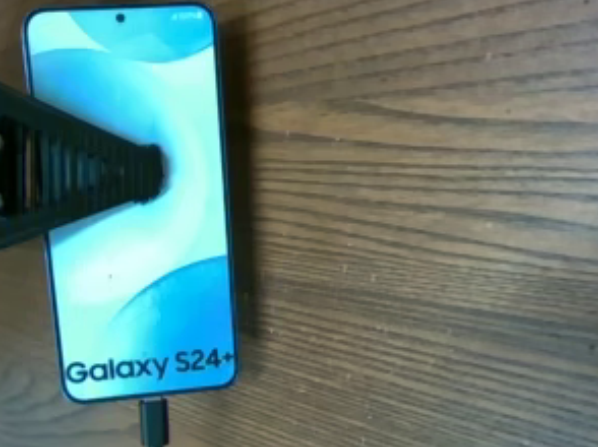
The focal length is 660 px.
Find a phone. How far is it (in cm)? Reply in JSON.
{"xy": [121, 59], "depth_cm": 25.5}
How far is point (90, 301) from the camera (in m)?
0.266
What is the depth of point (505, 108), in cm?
21.7
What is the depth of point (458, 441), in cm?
24.4
